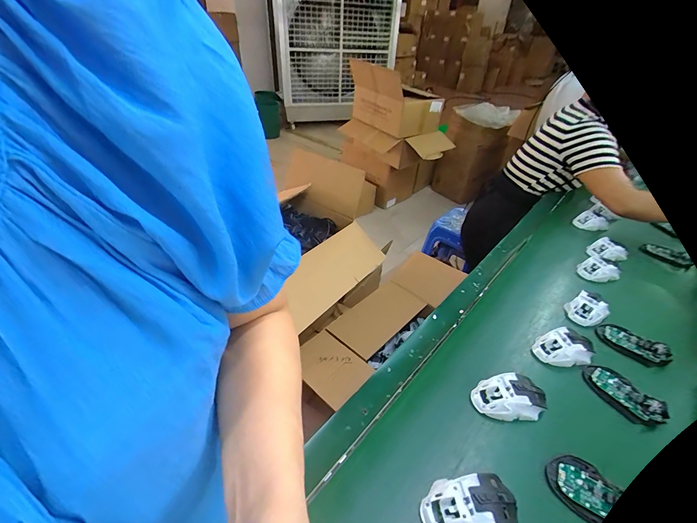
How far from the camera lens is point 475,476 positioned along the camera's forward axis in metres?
0.406

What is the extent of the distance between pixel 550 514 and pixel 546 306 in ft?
1.349

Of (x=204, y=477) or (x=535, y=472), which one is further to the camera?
(x=535, y=472)

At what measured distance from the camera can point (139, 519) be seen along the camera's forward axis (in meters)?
0.175

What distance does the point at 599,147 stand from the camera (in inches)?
37.97

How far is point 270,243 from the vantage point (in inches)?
7.40

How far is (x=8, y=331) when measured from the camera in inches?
4.47

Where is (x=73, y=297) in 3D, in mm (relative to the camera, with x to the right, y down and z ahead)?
(-106, 14, 126)

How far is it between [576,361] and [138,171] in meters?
0.694

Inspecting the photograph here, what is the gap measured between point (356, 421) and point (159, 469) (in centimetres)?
36.1

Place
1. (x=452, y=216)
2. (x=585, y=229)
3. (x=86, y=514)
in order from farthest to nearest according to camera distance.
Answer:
(x=452, y=216), (x=585, y=229), (x=86, y=514)

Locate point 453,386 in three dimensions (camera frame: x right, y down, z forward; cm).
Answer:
(17.6, 20.8, 54.5)

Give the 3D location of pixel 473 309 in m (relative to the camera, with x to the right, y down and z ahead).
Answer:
(0.264, 0.101, 0.684)

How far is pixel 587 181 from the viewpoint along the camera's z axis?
1002 millimetres

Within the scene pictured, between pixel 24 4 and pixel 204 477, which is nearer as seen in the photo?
pixel 24 4

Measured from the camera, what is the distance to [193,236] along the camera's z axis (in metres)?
0.157

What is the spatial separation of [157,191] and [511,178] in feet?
4.169

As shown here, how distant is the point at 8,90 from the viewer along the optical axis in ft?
0.356

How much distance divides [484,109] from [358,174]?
136.1cm

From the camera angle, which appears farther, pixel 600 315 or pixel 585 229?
pixel 585 229

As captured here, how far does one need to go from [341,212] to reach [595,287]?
78.2 cm

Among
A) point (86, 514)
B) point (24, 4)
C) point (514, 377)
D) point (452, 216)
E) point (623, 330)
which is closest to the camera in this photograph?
point (24, 4)

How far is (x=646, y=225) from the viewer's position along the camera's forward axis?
869 mm
